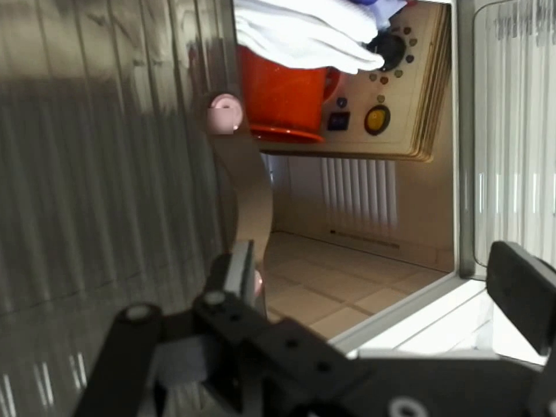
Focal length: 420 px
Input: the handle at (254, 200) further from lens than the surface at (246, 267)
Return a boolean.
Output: True
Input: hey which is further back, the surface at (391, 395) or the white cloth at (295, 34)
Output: The white cloth at (295, 34).
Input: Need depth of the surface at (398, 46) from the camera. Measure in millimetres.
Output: Roughly 304 mm.
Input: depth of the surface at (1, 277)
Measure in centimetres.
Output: Roughly 14.3 cm.
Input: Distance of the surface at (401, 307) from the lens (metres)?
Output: Roughly 0.280 m.
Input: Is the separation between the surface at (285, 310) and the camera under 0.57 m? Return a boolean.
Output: True
